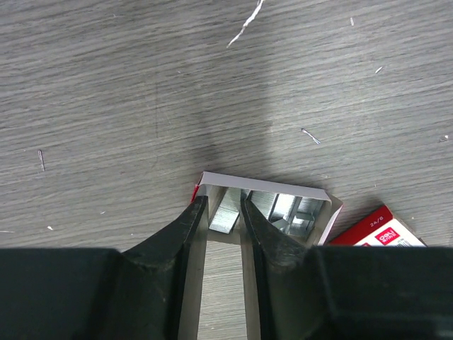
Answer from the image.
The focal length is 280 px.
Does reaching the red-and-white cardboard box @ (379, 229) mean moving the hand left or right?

right

